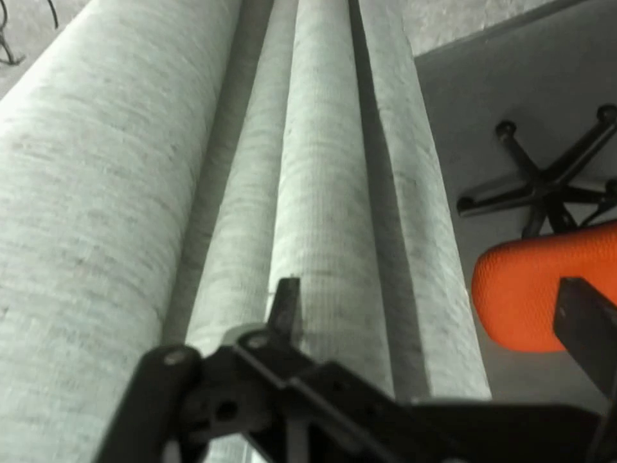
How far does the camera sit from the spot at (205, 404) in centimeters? 10.9
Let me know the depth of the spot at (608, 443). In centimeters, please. 7.2
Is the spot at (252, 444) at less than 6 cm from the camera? no
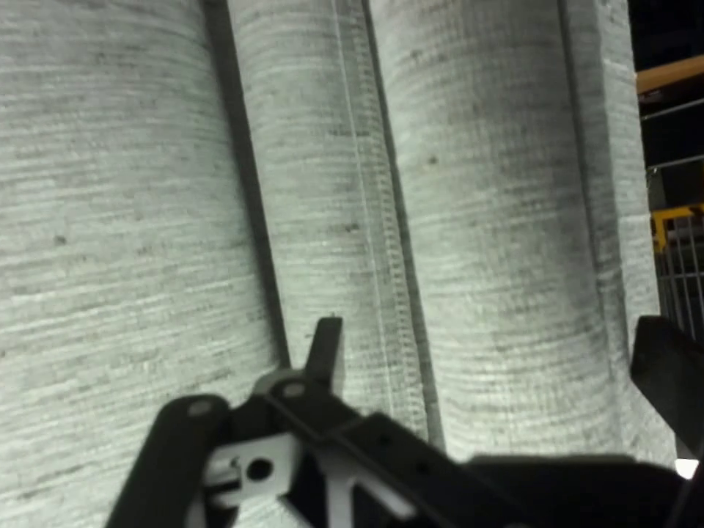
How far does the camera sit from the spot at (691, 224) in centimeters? 300.0
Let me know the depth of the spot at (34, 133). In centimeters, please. 17.5
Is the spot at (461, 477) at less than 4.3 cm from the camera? no
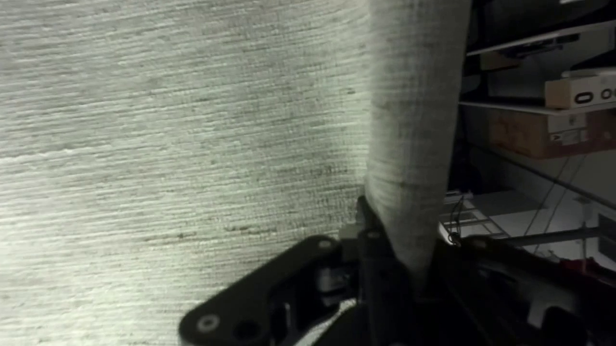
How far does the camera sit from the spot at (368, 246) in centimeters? 11.9
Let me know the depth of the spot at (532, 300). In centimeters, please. 10.3
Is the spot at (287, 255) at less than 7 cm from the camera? no
